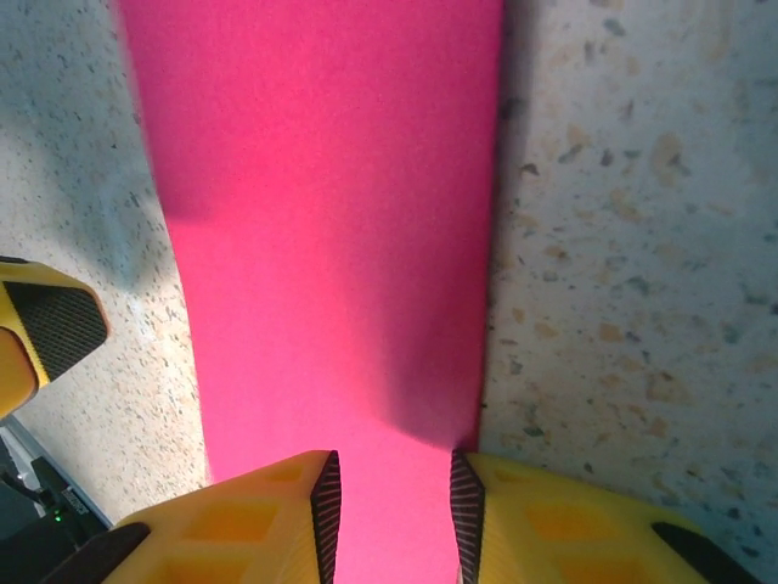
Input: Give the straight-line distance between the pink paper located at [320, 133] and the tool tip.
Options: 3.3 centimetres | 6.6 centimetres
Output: 6.6 centimetres
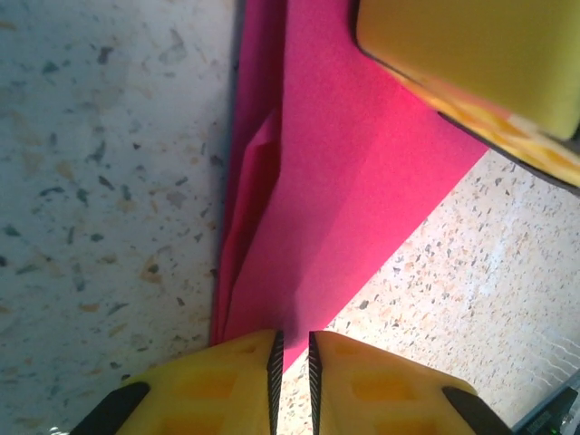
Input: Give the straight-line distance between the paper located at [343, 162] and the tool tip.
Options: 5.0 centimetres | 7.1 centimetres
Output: 5.0 centimetres
